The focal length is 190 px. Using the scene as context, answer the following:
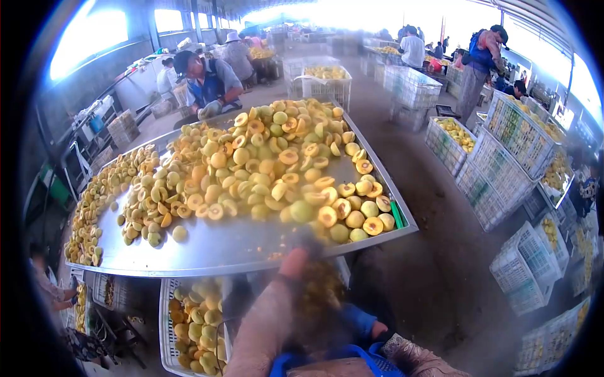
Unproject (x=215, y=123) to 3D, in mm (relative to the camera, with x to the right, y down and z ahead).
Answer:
(-696, -464, 1118)

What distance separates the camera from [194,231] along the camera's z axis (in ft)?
2.043

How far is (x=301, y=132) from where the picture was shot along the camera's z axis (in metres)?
0.813

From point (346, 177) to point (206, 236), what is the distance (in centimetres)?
58.7

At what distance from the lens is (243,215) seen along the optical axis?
2.151 ft

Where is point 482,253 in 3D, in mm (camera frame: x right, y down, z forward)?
(961, 356, 786)

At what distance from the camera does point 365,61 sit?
336.5 centimetres

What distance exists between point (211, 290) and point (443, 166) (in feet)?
5.651

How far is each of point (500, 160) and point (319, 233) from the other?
1087mm

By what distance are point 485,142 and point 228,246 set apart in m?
1.417

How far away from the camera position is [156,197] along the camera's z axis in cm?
61.5

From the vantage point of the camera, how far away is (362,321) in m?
0.388

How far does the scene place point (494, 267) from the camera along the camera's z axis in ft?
2.326

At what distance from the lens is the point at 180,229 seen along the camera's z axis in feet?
1.965

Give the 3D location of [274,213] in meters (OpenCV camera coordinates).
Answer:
(-0.156, 0.074, 0.660)

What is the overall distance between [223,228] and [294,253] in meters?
0.340

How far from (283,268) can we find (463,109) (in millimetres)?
1932

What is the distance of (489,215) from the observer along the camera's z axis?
0.847m
